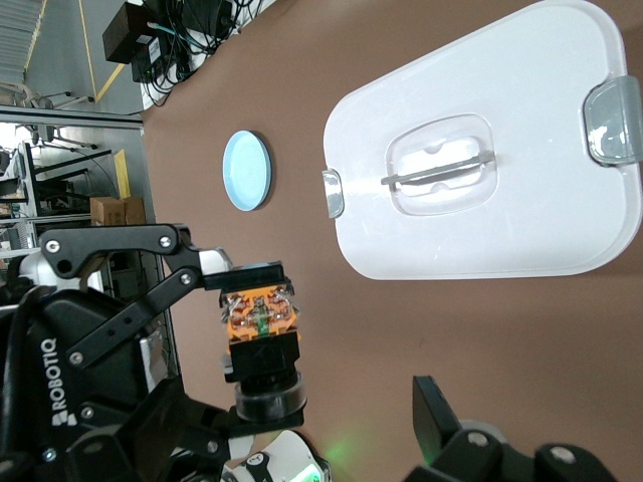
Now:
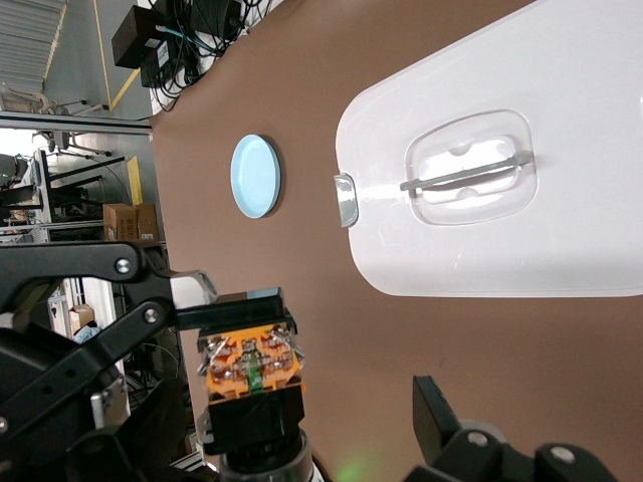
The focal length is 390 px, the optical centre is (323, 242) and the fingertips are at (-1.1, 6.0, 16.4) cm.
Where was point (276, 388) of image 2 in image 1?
[279, 333]
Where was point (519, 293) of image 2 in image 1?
[484, 274]
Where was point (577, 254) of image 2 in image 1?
[530, 239]
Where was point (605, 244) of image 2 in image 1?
[552, 231]
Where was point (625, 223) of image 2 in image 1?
[567, 213]
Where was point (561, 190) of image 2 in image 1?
[516, 185]
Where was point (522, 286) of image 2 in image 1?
[487, 268]
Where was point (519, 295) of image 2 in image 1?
[484, 276]
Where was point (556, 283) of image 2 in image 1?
[515, 265]
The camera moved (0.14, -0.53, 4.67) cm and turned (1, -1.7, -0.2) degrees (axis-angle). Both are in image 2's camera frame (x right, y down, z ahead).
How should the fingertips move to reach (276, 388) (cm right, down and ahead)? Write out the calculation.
In image 1: (279, 333)
Lens distortion: small
With the camera's turn undone = (279, 333) rotated by (-1, 1.7, 0.2) degrees = (290, 340)
Parallax in y = 340 − 388 = -48 px
Pixels from centre = 340 − 242 = 98 px
Depth = (focal length × move down − pixels from centre × move ahead) / parallax = (390 × (-0.53) − 98 × 4.67) / (-48) = (-206.7 − 457.66) / (-48) = -664.36 / (-48) = 13.8 cm
Right of the camera = (x − centre x) × depth / focal length = (276 − 323) × 13.8 / 390 = -1.7 cm
Down from the camera = (y − centre y) × depth / focal length = (388 − 242) × 13.8 / 390 = 5.2 cm
Offset = (right, down, depth) − fingertips = (-1.7, 5.2, 13.8) − (-1.1, 6.0, 16.4) = (-0.6, -0.8, -2.6) cm
Would the fingertips close on that exact spot? maybe
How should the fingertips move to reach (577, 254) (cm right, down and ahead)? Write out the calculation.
In image 1: (530, 239)
Lens distortion: small
With the camera's turn undone = (530, 239) rotated by (-1, 1.7, 0.2) degrees = (545, 247)
Parallax in x = 545 − 577 = -32 px
Pixels from centre = 545 − 323 = 222 px
Depth = (focal length × move right − pixels from centre × move ahead) / parallax = (390 × 0.14 − 222 × 4.67) / (-32) = (54.6 − 1036.74) / (-32) = -982.14 / (-32) = 30.7 cm
Right of the camera = (x − centre x) × depth / focal length = (577 − 323) × 30.7 / 390 = 20.0 cm
Down from the camera = (y − centre y) × depth / focal length = (254 − 242) × 30.7 / 390 = 0.9 cm
Offset = (right, down, depth) − fingertips = (20.0, 0.9, 30.7) − (-1.1, 6.0, 16.4) = (21.1, -5.1, 14.3) cm
Would the fingertips close on that exact spot? no
